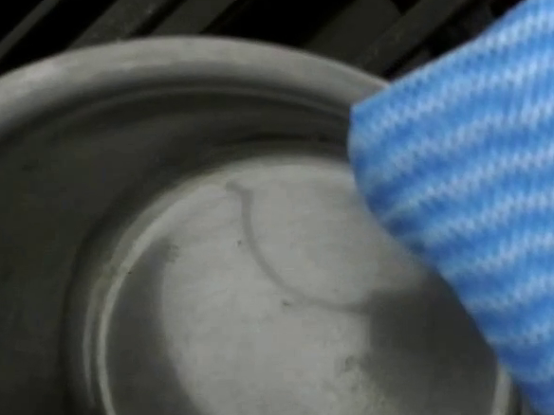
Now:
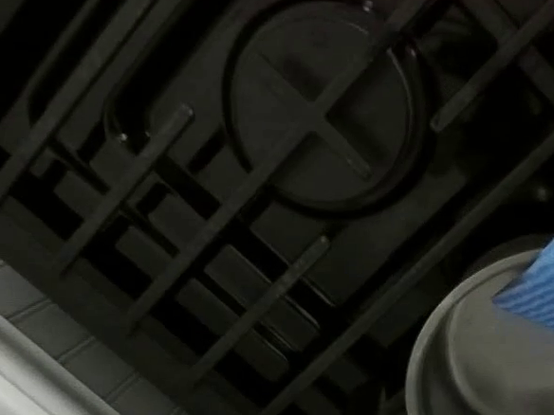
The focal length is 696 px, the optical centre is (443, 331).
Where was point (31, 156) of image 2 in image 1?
out of view
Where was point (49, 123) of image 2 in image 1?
out of view
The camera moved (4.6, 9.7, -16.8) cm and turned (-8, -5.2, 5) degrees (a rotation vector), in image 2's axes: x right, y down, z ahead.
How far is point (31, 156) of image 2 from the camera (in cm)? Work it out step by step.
Same point in image 1: out of view, so can't triangulate
Depth ≈ 39.2 cm
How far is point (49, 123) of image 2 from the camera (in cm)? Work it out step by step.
Same point in image 1: out of view, so can't triangulate
Depth ≈ 38.7 cm
